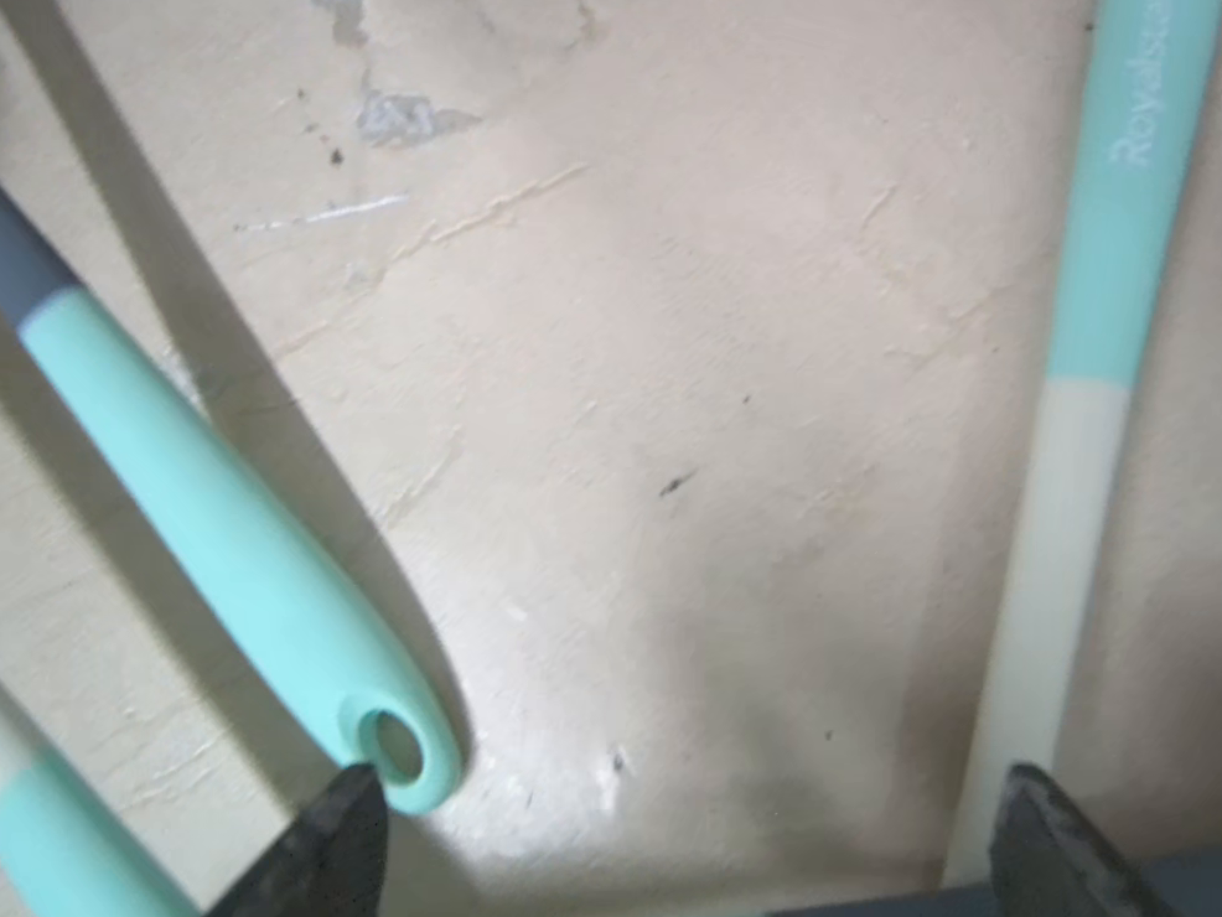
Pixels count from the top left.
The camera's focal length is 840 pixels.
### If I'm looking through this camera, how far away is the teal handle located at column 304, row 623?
Around 15.1 cm.

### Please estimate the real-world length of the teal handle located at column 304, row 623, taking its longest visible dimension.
That's around 11.3 cm.

